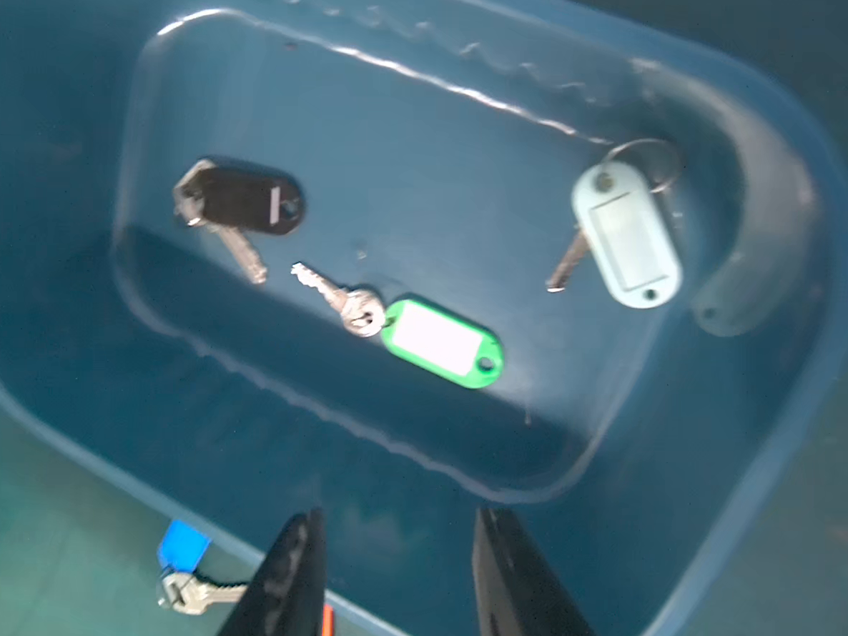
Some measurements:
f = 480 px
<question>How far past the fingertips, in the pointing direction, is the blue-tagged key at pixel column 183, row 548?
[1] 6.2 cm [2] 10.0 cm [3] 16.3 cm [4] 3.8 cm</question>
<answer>[2]</answer>
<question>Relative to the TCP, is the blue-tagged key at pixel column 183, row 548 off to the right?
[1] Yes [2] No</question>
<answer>[2]</answer>
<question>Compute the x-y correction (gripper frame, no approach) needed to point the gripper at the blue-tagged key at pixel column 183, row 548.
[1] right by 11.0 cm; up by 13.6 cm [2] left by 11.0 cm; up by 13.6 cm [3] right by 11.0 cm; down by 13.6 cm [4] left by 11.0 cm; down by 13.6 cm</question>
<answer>[4]</answer>
